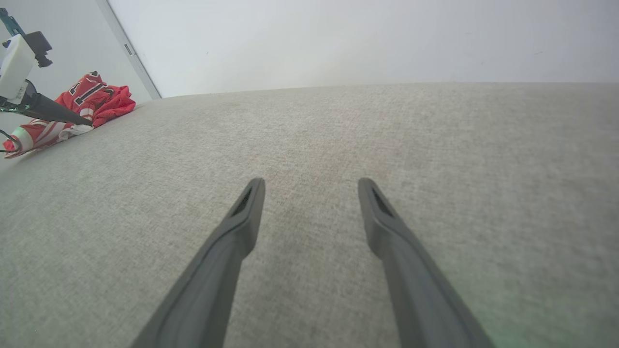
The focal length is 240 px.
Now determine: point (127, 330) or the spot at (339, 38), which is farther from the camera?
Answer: The spot at (339, 38) is further away.
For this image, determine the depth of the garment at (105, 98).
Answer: The garment at (105, 98) sits about 36.6cm away.
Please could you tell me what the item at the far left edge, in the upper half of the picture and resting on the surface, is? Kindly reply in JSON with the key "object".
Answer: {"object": "crumpled red and white fabric"}
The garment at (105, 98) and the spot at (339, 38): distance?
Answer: Straight line: 41.6cm.
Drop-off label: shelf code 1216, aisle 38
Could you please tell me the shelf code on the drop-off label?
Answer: 1216
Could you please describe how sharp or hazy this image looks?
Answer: Slightly hazy and soft
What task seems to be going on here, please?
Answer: Handling a red cloth or garment
